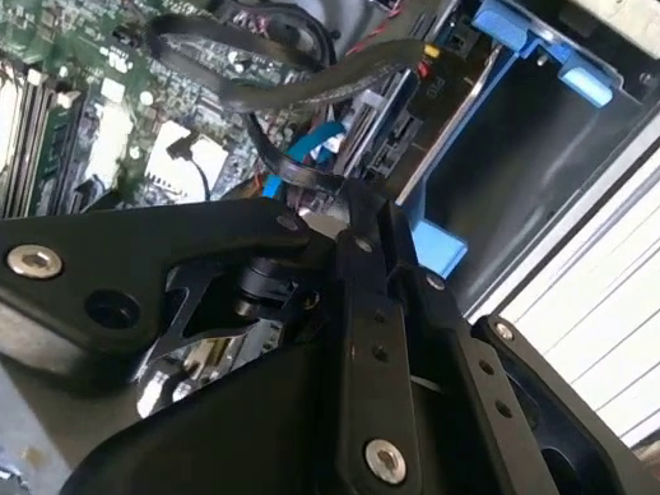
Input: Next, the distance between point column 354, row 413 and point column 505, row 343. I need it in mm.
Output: 54 millimeters
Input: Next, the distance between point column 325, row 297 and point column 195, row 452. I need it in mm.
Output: 46 millimeters
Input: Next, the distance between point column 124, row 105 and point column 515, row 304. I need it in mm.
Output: 311 millimeters
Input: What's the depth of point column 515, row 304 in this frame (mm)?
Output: 383 millimeters
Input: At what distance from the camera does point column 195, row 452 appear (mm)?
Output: 65 millimeters
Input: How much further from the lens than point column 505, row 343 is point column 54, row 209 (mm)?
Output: 258 millimeters
